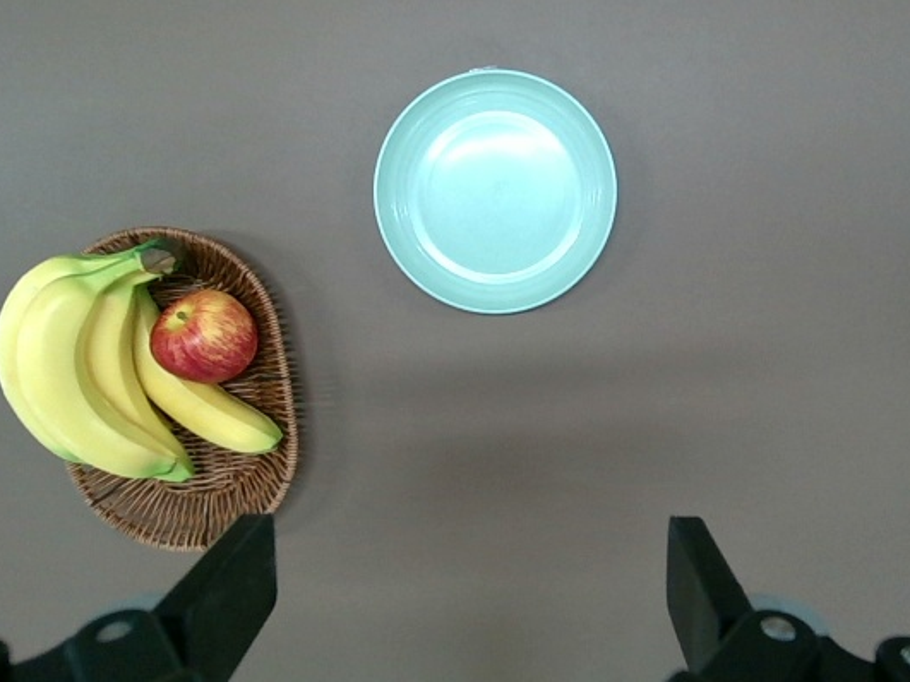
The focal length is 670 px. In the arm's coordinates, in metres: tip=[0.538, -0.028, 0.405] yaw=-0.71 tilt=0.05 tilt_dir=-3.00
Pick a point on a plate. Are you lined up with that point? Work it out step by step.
Plate: pixel (494, 177)
Spot straight below the gripper: (519, 293)
Gap right in the image ≈ -0.019 m
Gap up in the image ≈ 0.097 m
Image right, in the arm's axes = (cos(yaw), sin(yaw)) = (cos(-0.71), sin(-0.71)) = (0.758, -0.652)
Image up, in the arm's axes = (-sin(yaw), cos(yaw)) = (0.652, 0.758)
Move = gap right * image right + gap up * image up = -0.019 * (0.758, -0.652) + 0.097 * (0.652, 0.758) = (0.049, 0.086) m
New position = tip + move = (0.538, -0.028) + (0.049, 0.086) = (0.587, 0.058) m
Length of the move = sqrt(0.049^2 + 0.086^2) = 0.099 m
Lined up (within 0.02 m)? 0.099 >= 0.02, so no
